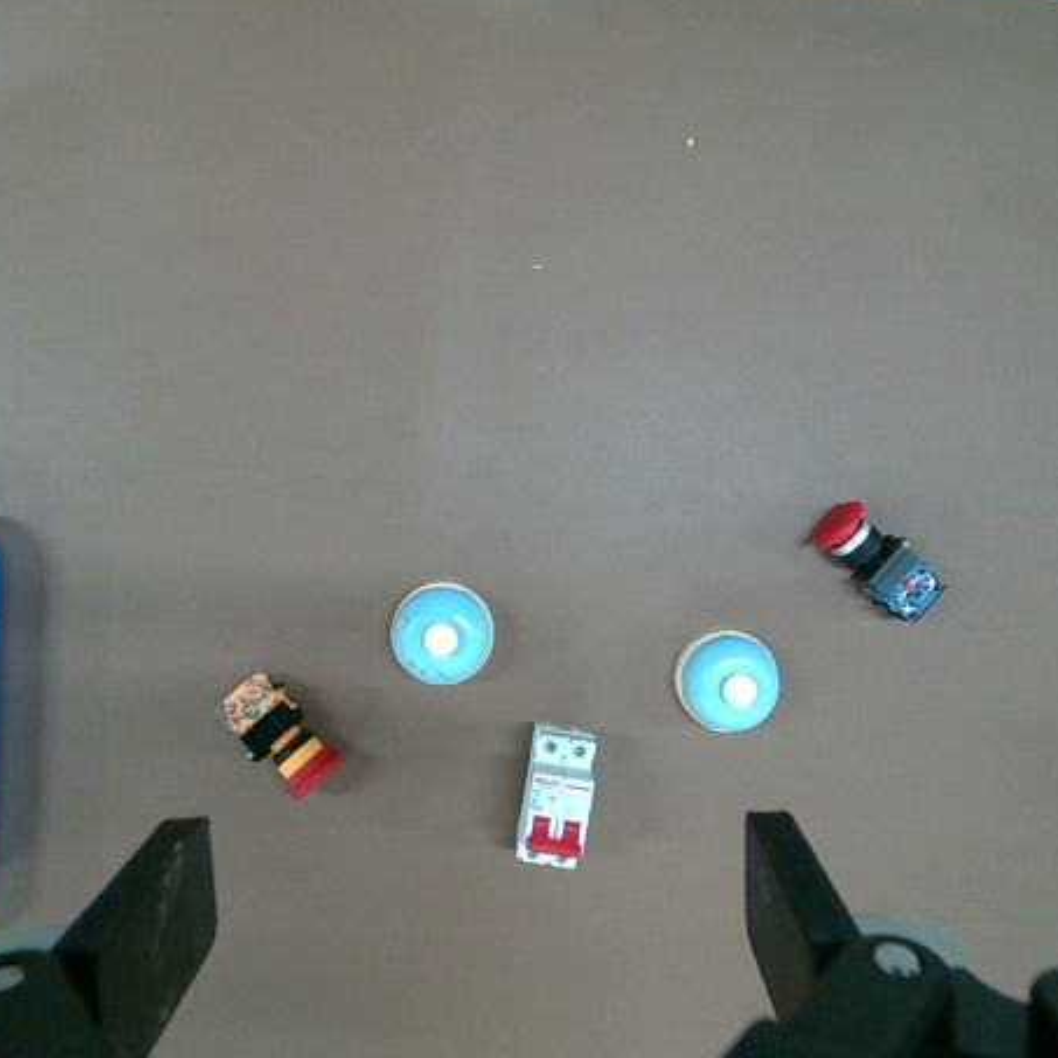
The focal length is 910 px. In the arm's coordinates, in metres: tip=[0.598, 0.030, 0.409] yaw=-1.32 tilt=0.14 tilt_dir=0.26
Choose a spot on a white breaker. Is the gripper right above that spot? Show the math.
White breaker: at (561, 764)
Where the gripper would land: (517, 610)
Gap right in the picture ≈ 0.025 m
Gap up in the picture ≈ -0.087 m
Picture right, in the arm's axes = (cos(yaw), sin(yaw)) = (cos(-1.32), sin(-1.32)) = (0.248, -0.969)
Picture up, in the arm's axes = (-sin(yaw), cos(yaw)) = (0.969, 0.248)
Move = gap right × picture right + gap up × picture up = 0.025 × (0.248, -0.969) + (-0.087) × (0.969, 0.248) = (-0.078, -0.046) m
Target = tip + move = (0.598, 0.030) + (-0.078, -0.046) = (0.520, -0.016) m
Length of the move = √((-0.078)² + (-0.046)²) = 0.091 m
Lined up (within 0.02 m)? 0.091 ≥ 0.02, so no
